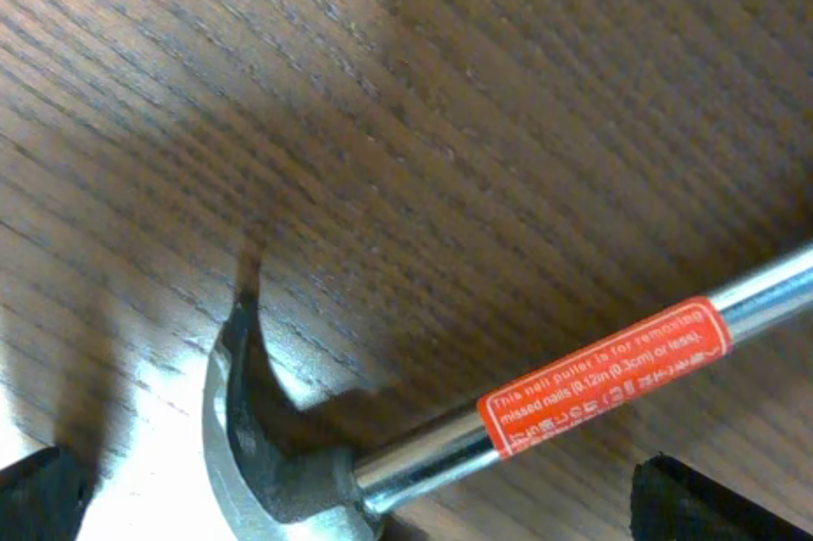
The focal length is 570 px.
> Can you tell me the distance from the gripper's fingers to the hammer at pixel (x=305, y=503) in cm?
Around 1.3cm
